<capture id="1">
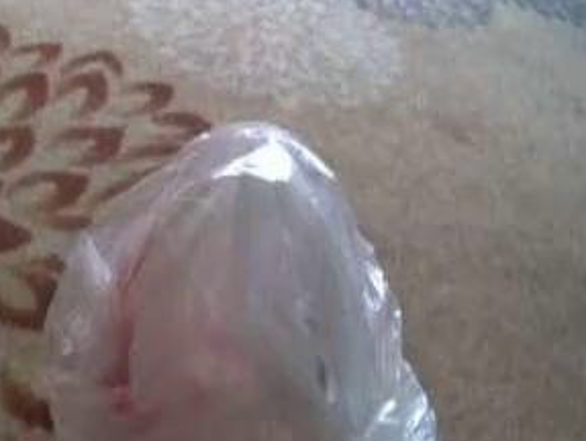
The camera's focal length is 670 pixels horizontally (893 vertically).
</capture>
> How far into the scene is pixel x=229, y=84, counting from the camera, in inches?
26.1 inches.
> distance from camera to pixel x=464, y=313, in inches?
19.0 inches.
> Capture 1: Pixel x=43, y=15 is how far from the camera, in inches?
27.1 inches.
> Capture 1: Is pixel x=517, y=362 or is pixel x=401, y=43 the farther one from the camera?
Pixel x=401, y=43.
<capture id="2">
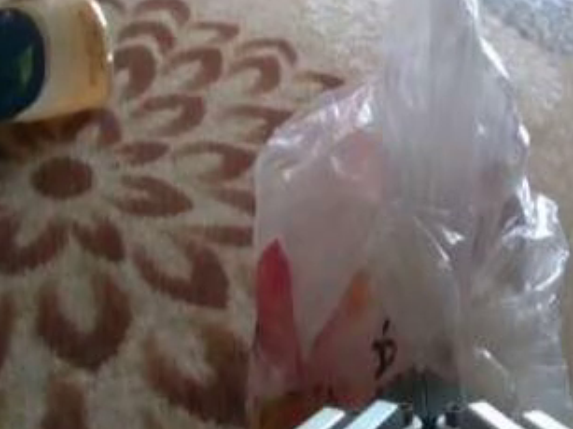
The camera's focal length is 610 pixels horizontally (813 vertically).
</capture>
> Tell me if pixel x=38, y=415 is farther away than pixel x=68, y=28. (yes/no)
No.
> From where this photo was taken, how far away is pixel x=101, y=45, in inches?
17.9 inches.
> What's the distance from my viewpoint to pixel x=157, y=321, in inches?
13.7 inches.
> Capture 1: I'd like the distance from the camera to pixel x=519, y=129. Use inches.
28.4 inches.
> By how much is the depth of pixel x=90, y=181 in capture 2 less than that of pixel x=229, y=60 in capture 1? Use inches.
11.0 inches.
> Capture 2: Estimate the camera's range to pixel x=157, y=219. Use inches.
16.0 inches.
